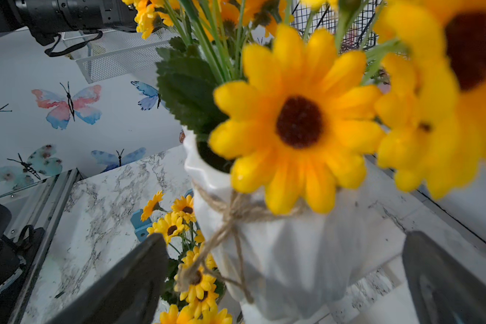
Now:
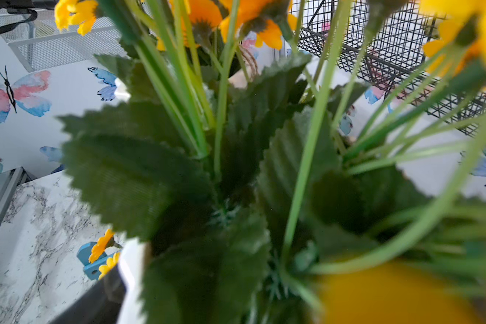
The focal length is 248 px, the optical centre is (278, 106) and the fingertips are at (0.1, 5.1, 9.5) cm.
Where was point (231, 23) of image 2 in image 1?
[243, 15]
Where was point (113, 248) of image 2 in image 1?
[158, 211]
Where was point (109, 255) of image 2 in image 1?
[154, 220]
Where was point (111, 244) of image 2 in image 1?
[157, 207]
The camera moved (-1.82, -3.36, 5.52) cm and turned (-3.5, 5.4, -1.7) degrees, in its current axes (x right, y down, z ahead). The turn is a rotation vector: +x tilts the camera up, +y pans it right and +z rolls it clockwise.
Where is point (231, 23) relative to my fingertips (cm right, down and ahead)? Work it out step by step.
Match in image 1: (243, 15)
Lens distortion: small, but non-square pixels can throw off triangulation
Estimated depth: about 9.1 cm
Right of the camera: about -1.7 cm
Down from the camera: about -2.9 cm
From the fingertips = (right, down, depth) - fingertips = (-1.7, -2.9, 9.1) - (0.1, 5.1, 9.5) = (-1.8, -8.0, -0.4) cm
Is that point where the fingertips would close? no
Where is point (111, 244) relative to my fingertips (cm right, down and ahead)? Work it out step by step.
Match in image 1: (157, 207)
Lens distortion: small
With the camera's turn undone = (157, 207) rotated by (3.5, -5.4, 1.7) degrees = (127, 190)
Shift in y = 190 - 244 = -54 px
Pixels from centre = 190 - 106 = 84 px
Depth = (focal length * move down - pixels from centre * move ahead) / shift = (248 * (-3.36) - 84 * 5.52) / (-54) = (-833.28 - 463.68) / (-54) = -1296.96 / (-54) = 24.0 cm
Right of the camera: about -16.2 cm
Down from the camera: about 12.4 cm
From the fingertips = (right, down, depth) - fingertips = (-16.2, 12.4, 24.0) - (0.1, 5.1, 9.5) = (-16.3, 7.3, 14.5) cm
Is that point where the fingertips would close? no
